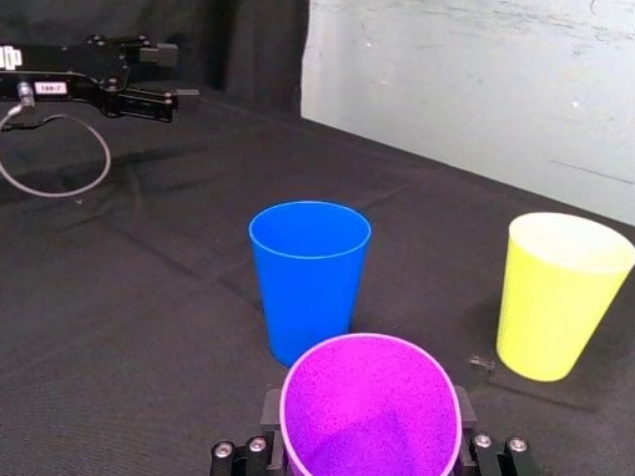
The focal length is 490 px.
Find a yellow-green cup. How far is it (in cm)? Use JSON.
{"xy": [560, 294], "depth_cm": 24.3}
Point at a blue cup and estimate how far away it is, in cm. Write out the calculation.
Location: (307, 273)
Edges: (259, 288), (362, 270)
Size in the image = sqrt((362 - 259)^2 + (288 - 270)^2) = 105 px
Actual size: about 5.5 cm
Distance from the camera = focal length * actual size / size in the image = 490 * 5.5 / 105 = 25.7 cm
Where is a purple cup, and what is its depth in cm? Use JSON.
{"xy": [367, 423], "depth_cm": 18.5}
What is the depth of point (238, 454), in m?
0.152
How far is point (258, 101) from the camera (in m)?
0.971
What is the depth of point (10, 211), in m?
0.430
